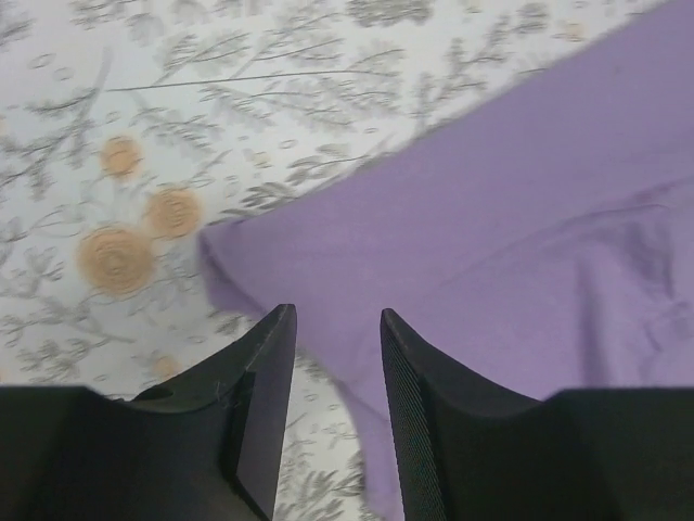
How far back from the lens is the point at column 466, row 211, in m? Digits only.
0.253
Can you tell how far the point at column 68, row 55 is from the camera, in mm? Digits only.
212
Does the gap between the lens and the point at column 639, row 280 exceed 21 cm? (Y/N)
Y.
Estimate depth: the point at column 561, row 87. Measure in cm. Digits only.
24.9
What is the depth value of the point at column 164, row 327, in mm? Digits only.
240
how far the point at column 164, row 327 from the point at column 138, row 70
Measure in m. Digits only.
0.138
